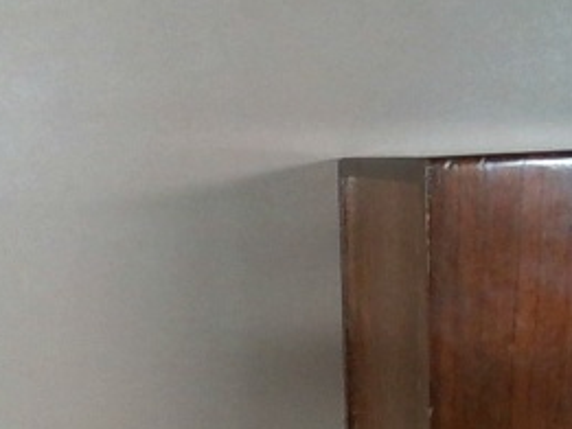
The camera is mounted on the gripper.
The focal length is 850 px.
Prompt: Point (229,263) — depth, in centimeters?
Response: Close to 58.6 cm.

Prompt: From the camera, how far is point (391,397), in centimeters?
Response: Roughly 45.8 cm.

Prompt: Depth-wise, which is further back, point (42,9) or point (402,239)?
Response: The more distant is point (42,9).

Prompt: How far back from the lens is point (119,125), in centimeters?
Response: Somewhere near 57.3 cm.

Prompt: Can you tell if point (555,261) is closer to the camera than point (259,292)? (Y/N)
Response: Y

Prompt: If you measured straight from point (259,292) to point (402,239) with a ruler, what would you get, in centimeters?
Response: Best guess: 18.5 cm.

